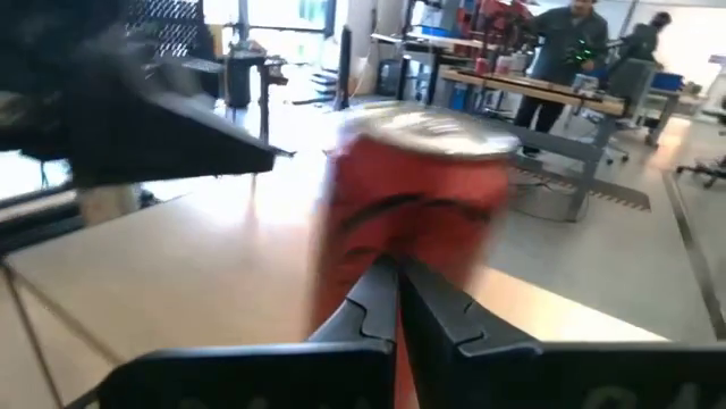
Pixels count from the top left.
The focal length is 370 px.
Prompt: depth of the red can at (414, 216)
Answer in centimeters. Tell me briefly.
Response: Its depth is about 10.1 cm.

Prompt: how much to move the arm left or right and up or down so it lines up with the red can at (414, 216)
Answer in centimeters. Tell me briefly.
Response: Correction is 0.1 cm right and 1.7 cm up.

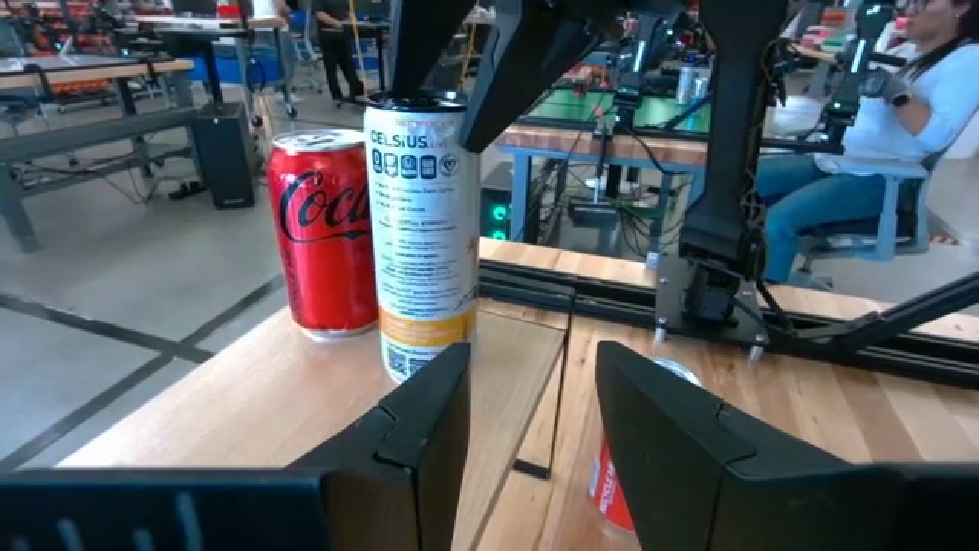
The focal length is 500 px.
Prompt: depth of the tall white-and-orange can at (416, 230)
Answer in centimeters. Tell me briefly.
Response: Its depth is about 23.1 cm.

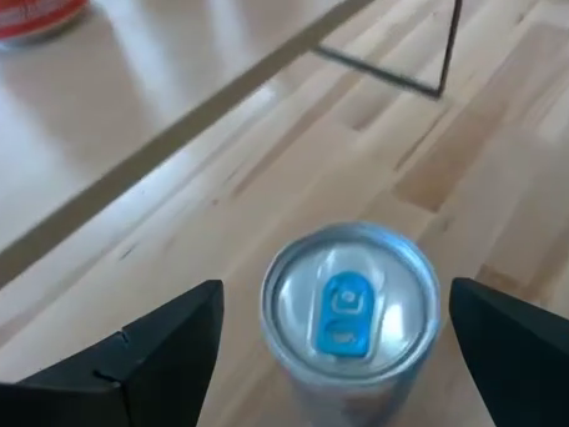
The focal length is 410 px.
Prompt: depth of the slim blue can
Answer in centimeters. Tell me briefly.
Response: Its depth is about 10.9 cm.

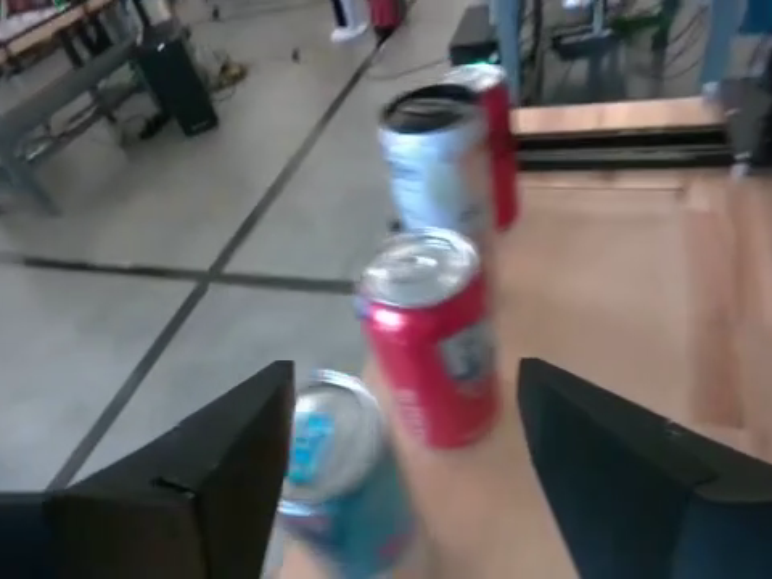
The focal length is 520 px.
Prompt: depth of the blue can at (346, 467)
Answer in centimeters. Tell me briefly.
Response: Its depth is about 16.6 cm.

